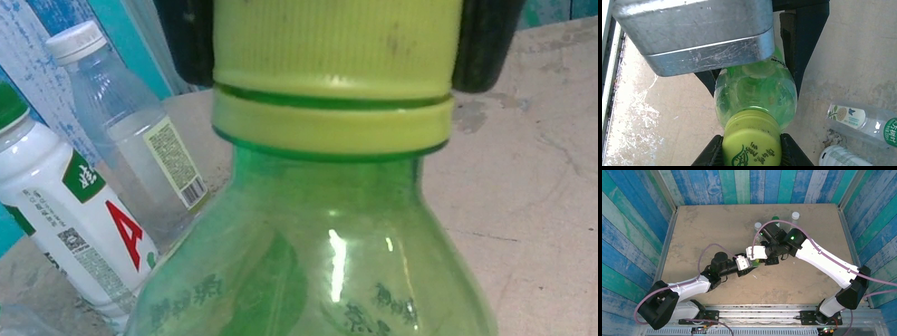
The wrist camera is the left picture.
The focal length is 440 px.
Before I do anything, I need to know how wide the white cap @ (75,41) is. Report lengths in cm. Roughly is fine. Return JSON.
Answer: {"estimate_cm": 2}
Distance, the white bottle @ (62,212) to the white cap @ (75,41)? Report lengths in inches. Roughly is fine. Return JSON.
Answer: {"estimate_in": 5}
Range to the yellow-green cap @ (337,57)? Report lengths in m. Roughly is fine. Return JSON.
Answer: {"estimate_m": 0.05}
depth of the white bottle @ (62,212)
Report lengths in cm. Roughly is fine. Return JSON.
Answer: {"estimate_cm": 26}
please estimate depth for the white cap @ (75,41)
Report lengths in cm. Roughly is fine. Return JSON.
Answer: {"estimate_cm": 31}
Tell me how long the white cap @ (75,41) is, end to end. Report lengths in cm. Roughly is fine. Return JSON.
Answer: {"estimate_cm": 4}
